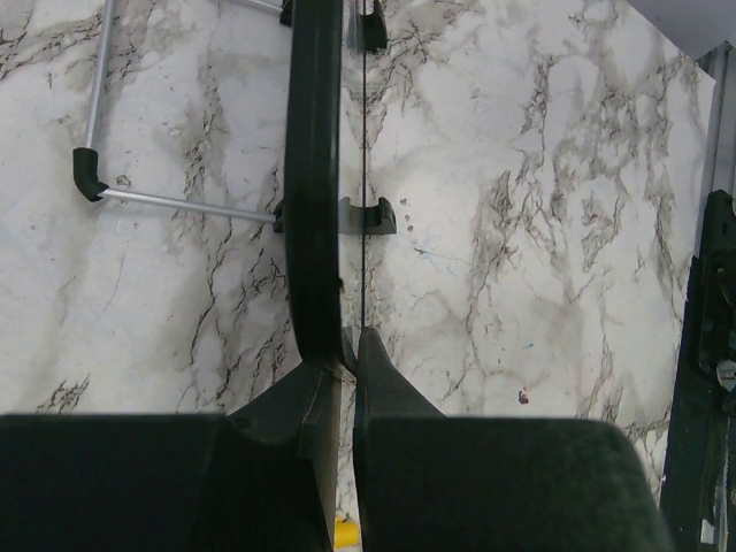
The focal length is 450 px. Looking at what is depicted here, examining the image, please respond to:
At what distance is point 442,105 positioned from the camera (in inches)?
13.28

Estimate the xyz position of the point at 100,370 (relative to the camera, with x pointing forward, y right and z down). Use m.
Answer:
(0.211, -0.128, 0.042)

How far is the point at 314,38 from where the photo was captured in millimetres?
88

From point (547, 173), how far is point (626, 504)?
0.37 m

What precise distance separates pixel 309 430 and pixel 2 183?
232 mm

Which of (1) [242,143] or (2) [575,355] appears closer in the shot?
(1) [242,143]

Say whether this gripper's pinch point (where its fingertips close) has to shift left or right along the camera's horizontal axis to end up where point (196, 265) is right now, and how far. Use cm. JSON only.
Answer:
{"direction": "left", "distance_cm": 8.7}

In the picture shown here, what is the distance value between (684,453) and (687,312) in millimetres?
121

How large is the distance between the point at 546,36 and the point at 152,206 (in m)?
0.37

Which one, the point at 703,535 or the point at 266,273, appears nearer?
the point at 266,273

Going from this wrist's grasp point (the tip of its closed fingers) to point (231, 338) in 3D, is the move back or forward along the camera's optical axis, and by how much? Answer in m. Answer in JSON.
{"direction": "forward", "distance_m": 0.089}

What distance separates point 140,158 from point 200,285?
0.08 metres

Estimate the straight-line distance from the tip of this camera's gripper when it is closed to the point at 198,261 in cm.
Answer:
12.9

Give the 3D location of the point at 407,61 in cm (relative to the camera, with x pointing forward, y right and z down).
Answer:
(33.4, 2.7, -16.4)

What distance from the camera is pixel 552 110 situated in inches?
15.20

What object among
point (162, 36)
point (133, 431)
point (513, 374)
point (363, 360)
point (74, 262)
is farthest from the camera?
point (513, 374)

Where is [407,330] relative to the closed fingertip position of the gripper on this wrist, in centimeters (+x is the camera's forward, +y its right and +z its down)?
(13.2, 2.9, 1.2)

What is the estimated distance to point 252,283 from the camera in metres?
0.25

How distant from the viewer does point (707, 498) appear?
0.35m

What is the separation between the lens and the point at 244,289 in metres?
0.25

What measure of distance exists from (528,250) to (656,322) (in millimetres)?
139

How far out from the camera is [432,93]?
336mm

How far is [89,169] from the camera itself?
224 millimetres

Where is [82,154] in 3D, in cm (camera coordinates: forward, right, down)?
(22.5, -14.6, -6.4)

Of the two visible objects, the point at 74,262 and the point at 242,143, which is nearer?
the point at 74,262

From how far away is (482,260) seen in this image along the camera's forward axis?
1.041 ft

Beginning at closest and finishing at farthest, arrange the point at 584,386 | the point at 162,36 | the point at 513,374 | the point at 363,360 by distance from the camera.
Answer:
1. the point at 363,360
2. the point at 162,36
3. the point at 513,374
4. the point at 584,386
